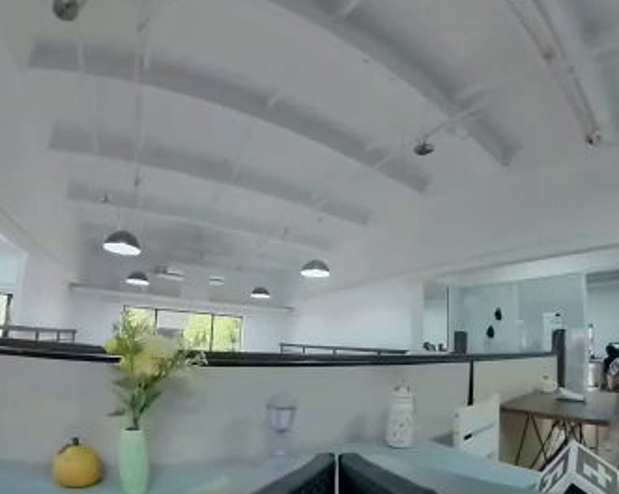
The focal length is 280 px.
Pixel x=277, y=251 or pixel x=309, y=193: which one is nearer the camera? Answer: pixel x=309, y=193
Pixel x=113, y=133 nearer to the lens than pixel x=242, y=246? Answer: yes
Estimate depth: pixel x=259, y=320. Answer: 5.78 meters
